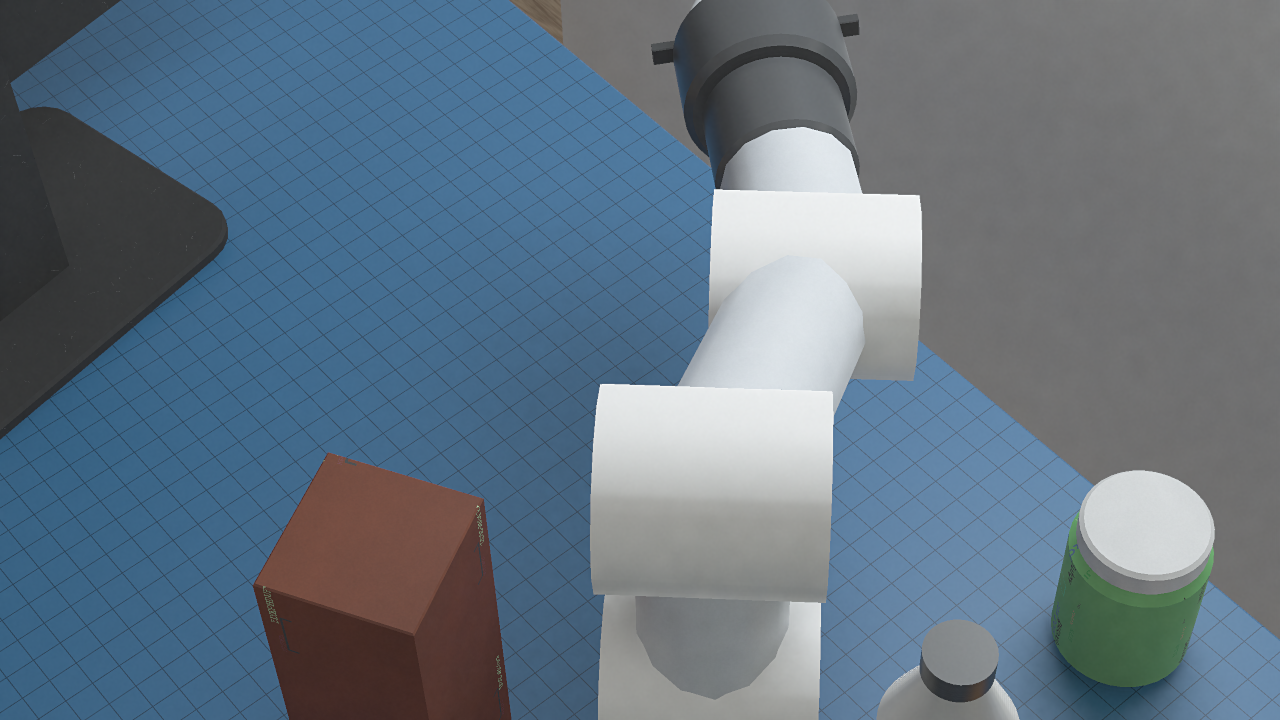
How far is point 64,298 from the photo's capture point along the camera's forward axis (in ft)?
4.145

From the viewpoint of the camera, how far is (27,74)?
54.66 inches

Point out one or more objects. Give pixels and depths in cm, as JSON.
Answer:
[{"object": "jar", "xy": [1133, 578], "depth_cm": 103.7}]

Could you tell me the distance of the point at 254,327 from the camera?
1.261m

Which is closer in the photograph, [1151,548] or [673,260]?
[1151,548]

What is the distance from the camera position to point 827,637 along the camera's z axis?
1130 millimetres

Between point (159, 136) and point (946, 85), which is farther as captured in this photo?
point (946, 85)

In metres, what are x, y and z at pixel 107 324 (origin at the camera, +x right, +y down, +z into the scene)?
(-0.287, -0.019, 1.251)

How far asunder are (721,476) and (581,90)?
56.8 centimetres

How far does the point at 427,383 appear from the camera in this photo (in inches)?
48.58

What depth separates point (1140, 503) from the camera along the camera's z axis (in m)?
1.060

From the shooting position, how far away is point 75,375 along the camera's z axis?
48.79 inches

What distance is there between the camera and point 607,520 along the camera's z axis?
0.846m

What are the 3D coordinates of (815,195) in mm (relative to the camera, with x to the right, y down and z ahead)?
(75, -70, 988)

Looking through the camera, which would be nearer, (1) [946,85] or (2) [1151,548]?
(2) [1151,548]

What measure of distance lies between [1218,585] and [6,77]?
1.030 m

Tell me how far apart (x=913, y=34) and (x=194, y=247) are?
64.6 centimetres

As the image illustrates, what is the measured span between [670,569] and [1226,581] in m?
1.019
